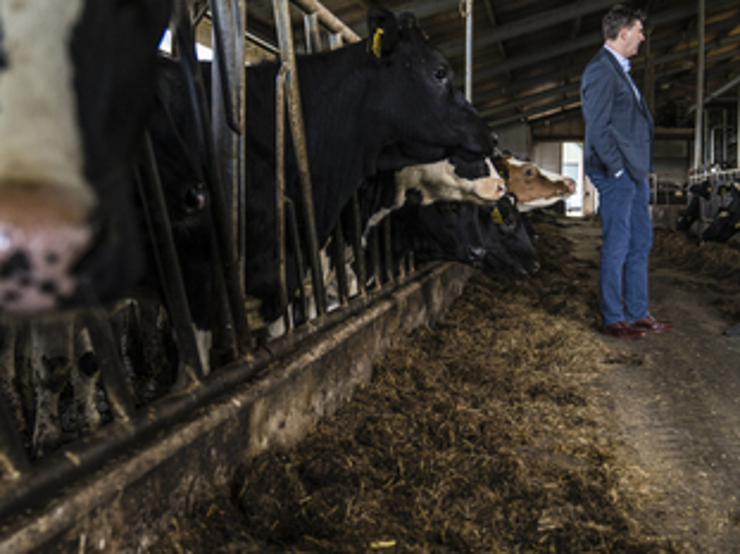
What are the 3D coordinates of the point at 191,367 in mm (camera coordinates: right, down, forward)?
(-467, 236, 2316)

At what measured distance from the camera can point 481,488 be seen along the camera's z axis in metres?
2.30

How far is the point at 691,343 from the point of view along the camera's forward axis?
4955 millimetres

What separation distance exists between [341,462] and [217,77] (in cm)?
137

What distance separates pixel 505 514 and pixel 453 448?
0.53 metres

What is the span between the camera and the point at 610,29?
16.4 feet

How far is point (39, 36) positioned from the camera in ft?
3.99

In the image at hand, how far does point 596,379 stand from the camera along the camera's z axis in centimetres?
409

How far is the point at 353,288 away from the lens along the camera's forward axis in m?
5.02

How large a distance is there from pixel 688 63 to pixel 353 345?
28.5 metres

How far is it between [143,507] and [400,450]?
3.31 feet

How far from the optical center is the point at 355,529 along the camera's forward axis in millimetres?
1962

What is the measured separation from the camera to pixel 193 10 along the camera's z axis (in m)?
3.34

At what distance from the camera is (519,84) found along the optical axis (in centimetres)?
2544

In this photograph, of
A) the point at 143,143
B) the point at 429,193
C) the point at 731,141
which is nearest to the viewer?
the point at 143,143

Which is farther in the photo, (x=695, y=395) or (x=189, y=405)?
(x=695, y=395)

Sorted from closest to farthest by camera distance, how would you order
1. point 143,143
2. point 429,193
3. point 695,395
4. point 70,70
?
point 70,70
point 143,143
point 695,395
point 429,193

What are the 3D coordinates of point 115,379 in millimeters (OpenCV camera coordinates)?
(-560, 224, 1954)

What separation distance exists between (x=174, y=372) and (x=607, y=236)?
2.62m

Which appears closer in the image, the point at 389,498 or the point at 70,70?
the point at 70,70

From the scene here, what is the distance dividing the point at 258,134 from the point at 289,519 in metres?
1.95

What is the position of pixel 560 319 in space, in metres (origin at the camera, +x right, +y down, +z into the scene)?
(1.22, 0.27, 5.43)

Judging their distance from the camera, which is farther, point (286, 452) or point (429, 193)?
point (429, 193)
